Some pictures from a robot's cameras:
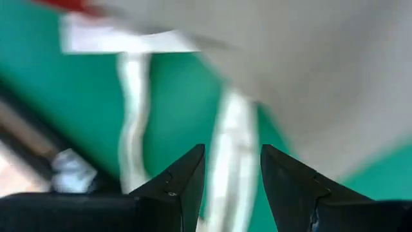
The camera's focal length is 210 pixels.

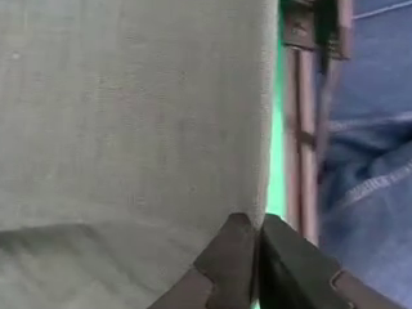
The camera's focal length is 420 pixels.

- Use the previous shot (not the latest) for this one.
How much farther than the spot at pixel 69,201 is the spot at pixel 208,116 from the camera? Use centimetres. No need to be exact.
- 20 cm.
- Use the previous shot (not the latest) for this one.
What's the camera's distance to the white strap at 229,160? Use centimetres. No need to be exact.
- 23 cm.
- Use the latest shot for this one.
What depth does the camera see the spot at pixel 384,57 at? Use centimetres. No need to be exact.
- 43 cm.
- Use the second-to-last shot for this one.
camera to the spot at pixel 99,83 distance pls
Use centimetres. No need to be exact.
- 25 cm.
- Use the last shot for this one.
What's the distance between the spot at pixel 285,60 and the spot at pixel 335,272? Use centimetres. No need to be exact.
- 19 cm.
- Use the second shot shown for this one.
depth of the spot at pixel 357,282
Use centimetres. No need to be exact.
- 7 cm.
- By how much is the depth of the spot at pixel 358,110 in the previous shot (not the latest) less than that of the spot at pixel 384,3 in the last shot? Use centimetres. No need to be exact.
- 22 cm.
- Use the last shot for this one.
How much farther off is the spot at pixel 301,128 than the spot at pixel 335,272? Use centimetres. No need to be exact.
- 17 cm.
